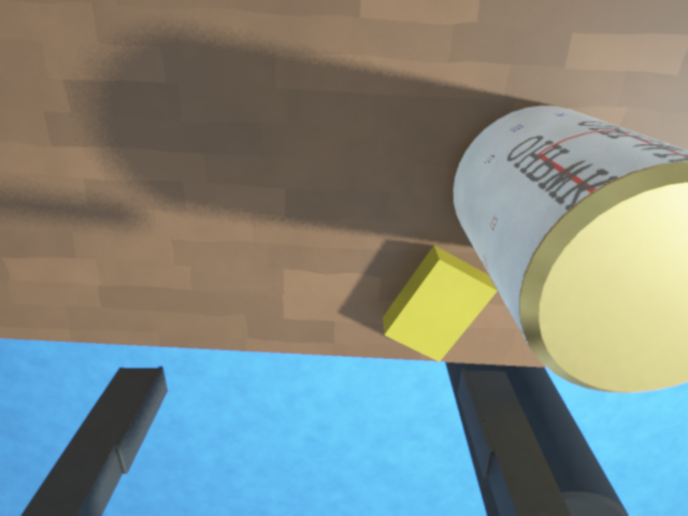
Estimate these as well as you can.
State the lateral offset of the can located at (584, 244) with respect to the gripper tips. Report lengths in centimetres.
right: 7.3 centimetres
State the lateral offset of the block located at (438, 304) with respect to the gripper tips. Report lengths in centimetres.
right: 5.8 centimetres
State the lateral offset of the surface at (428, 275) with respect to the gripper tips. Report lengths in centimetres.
right: 5.2 centimetres
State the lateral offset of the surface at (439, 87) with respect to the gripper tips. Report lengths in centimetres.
right: 5.3 centimetres
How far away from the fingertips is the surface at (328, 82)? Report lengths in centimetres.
about 13.1 centimetres
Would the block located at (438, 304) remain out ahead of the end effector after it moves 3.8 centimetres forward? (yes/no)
yes
